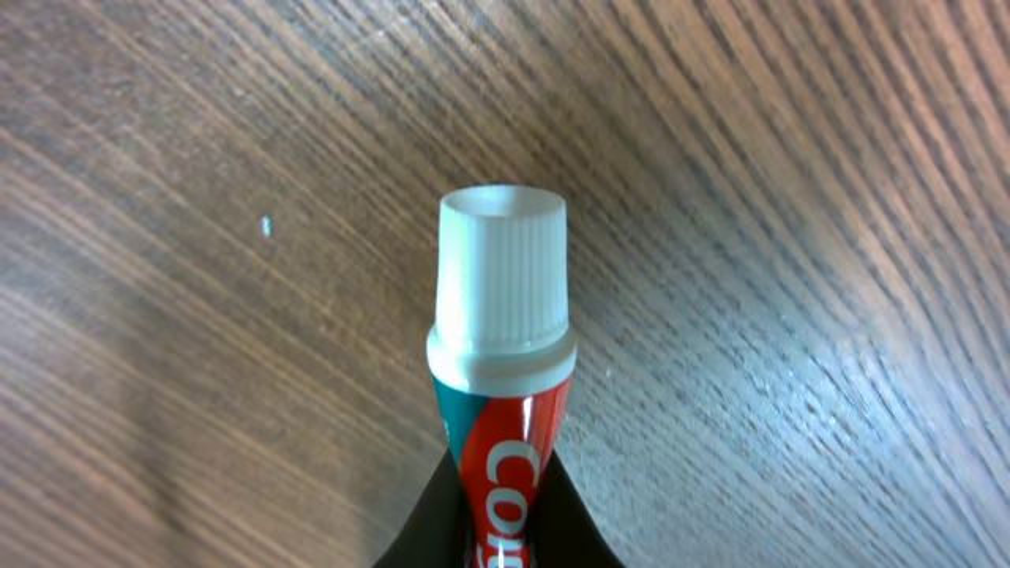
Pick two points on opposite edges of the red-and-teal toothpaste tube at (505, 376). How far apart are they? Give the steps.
True size ≈ 1.8 cm
Edges: (434, 376), (570, 376)
Apparent size = 570 - 434 = 136 px
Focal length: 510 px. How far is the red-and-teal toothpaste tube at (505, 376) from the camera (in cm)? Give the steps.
Distance from the camera = focal length × true size / apparent size = 510 × 1.8 / 136 = 6.8 cm
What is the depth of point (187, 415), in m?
0.10
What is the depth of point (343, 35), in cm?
6.9
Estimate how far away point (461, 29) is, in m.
0.07
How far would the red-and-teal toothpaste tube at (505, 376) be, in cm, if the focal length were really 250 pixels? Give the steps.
Distance from the camera = focal length × true size / apparent size = 250 × 1.8 / 136 = 3.3 cm
